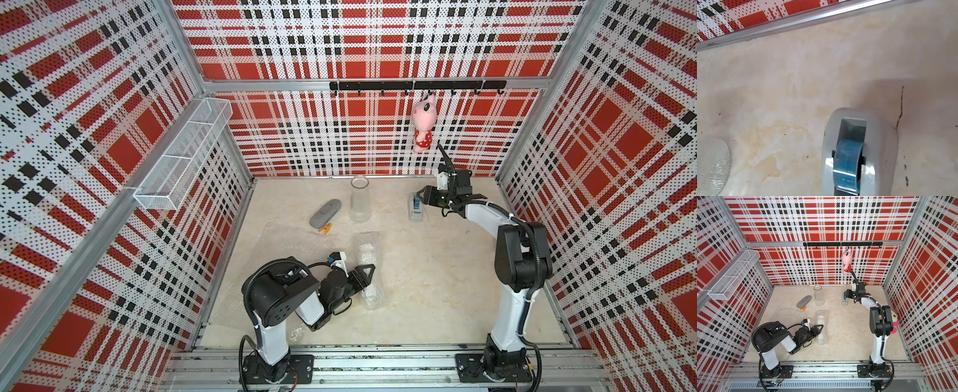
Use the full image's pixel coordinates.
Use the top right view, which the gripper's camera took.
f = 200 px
> how far away is the spot at pixel [947, 4] from the camera in this shot
24.0 cm.
> how far away is the tape dispenser at [857, 159] from the camera in this shot
15.8 cm.
> how far away is the spot at pixel [890, 99] from the camera in this shot
22.5 cm.
> how far away is the spot at pixel [712, 70] from the camera in this shot
37.8 cm.
> how far away is the spot at pixel [753, 150] from the camera in this shot
26.9 cm.
> how far away is the spot at pixel [828, 58] from the camera in this shot
27.6 cm.
